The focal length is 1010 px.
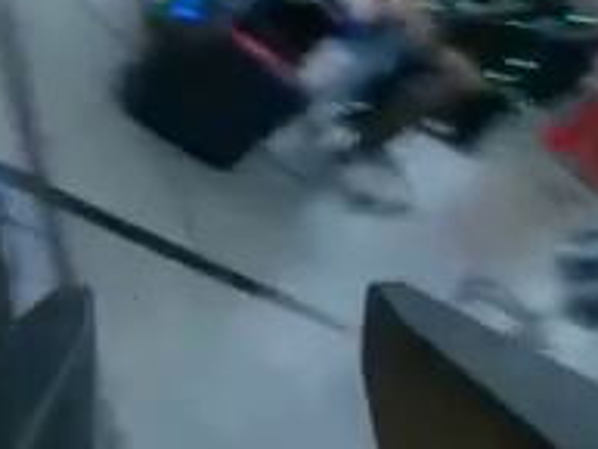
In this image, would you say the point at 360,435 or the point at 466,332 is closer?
the point at 466,332

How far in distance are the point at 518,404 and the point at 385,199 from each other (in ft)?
14.29

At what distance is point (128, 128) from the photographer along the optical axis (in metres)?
2.85

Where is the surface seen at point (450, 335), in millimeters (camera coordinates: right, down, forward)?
(13, 9, 91)

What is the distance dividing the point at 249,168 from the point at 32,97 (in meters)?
1.09

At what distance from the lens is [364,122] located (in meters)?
3.85

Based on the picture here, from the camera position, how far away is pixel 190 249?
2.75 meters

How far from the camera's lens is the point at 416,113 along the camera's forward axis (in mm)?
3789

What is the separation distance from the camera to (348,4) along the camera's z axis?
3.38 m

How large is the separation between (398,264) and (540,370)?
4.10m

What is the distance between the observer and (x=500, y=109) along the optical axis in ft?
12.75

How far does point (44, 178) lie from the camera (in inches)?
91.78

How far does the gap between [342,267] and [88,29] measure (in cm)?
125.7

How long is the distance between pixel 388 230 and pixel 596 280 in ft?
2.84

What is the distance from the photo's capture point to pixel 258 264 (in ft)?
10.09

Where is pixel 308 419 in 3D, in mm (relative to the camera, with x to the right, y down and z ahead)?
(12, 521, 2771)

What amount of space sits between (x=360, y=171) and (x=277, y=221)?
0.95 metres

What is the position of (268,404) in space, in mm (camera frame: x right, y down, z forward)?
(-91, 458, 2627)

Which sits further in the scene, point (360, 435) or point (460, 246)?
point (460, 246)

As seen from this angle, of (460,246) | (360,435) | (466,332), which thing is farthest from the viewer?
(460,246)

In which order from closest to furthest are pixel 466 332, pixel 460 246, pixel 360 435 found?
pixel 466 332 → pixel 360 435 → pixel 460 246

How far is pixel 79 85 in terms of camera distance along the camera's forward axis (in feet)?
9.04
